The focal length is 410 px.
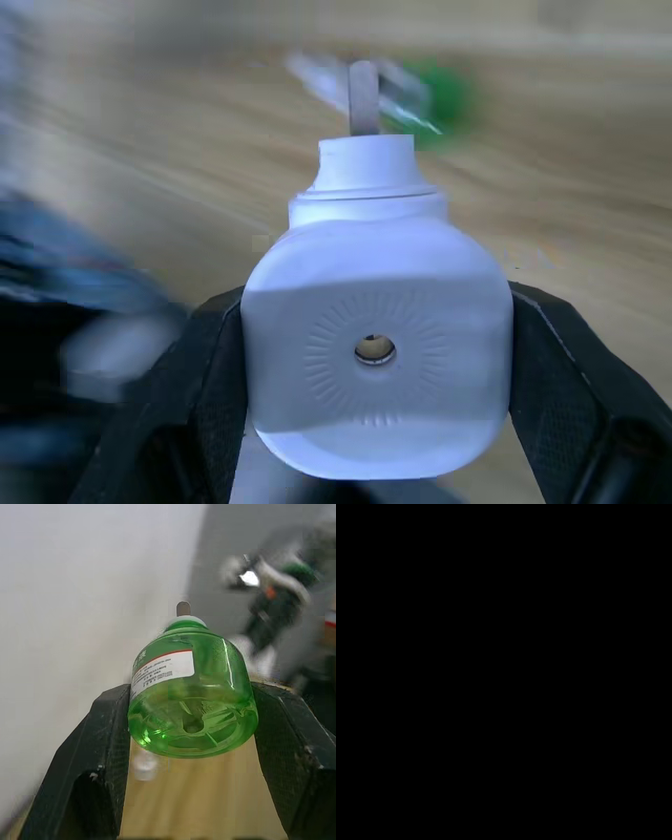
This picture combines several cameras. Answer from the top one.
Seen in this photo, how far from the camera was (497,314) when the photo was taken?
0.08m

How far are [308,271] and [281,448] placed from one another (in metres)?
0.04

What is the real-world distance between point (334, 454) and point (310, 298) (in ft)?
0.11

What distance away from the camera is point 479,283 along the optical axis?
7.8cm

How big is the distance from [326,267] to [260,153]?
9.14 inches

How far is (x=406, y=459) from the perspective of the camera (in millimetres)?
86

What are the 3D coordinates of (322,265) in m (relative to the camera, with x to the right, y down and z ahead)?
(-0.002, 0.003, 0.079)

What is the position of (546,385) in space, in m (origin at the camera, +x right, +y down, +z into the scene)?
(0.037, 0.023, 0.071)

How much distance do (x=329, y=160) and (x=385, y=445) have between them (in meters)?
0.06

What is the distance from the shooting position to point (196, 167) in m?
0.33

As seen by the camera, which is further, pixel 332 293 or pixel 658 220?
pixel 658 220

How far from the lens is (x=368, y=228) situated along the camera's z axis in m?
0.08

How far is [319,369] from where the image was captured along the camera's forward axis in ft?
0.27

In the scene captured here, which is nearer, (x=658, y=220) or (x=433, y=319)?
(x=433, y=319)

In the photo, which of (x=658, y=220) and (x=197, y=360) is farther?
(x=658, y=220)

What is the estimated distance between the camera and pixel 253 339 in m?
0.08

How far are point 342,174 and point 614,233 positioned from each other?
0.15 m

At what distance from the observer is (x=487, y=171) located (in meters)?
0.20

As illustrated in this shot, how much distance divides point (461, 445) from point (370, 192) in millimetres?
56

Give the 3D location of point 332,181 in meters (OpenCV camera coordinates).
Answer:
(-0.001, -0.015, 0.088)

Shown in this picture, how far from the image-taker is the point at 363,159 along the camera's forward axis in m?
0.08

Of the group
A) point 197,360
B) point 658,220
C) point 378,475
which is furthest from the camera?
point 658,220

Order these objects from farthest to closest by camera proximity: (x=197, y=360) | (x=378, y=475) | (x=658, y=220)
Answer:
1. (x=658, y=220)
2. (x=378, y=475)
3. (x=197, y=360)
